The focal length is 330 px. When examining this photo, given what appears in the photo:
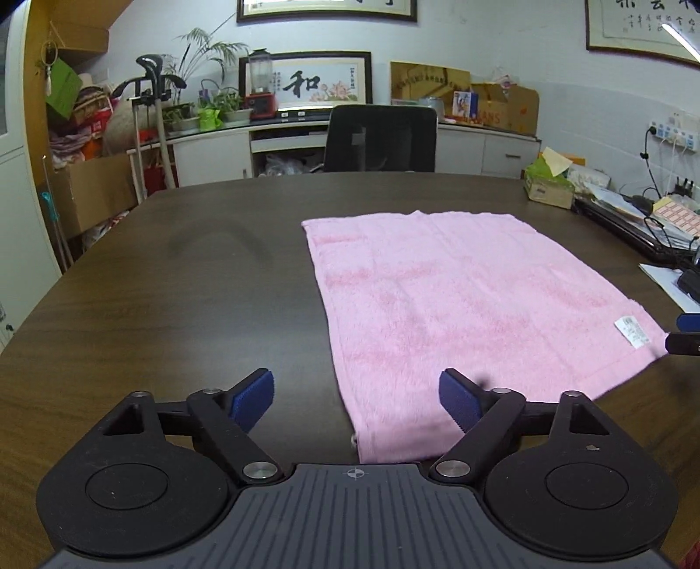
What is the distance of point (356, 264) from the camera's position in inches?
12.30

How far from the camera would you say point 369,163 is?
46.69 inches

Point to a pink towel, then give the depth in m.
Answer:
[459,302], 0.262 m

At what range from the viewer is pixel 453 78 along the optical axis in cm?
172.9

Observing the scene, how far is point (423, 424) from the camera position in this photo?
6.56 inches

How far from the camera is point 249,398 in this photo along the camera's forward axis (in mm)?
114

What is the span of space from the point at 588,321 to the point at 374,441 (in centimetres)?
21.9

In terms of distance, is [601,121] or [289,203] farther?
[601,121]

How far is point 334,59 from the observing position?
160.8 centimetres

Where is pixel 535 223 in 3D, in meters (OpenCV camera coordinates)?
(0.273, -0.113, 0.441)

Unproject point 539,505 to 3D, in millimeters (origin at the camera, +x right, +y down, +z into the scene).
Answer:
(32, 37, 43)

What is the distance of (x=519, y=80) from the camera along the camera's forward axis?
1.505m

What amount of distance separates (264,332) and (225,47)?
1887 millimetres

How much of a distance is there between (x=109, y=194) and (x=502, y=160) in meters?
2.069

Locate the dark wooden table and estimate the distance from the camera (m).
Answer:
(175, 297), 0.267 m

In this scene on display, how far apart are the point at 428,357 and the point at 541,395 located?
8.0cm

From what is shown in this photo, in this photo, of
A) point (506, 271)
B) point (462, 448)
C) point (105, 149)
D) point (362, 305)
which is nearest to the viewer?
point (462, 448)

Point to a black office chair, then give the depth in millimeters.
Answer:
(380,138), 1128 millimeters

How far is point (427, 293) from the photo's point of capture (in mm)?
272

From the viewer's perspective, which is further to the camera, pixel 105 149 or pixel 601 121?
pixel 105 149
